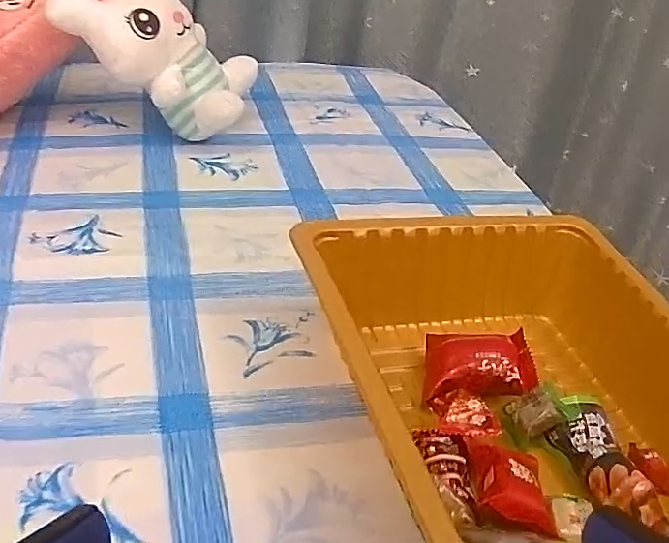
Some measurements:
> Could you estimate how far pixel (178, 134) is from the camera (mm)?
The camera is 620 millimeters from pixel (178, 134).
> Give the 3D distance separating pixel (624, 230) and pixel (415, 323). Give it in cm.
Close to 89.3 centimeters.
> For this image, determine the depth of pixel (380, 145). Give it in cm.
Close to 66.8 centimeters.
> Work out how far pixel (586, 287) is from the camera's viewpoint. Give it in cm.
Approximately 45.4 centimeters.
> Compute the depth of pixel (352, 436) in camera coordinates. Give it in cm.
Pixel (352, 436) sits about 37.1 centimeters away.
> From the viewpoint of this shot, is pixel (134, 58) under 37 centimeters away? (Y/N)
N.
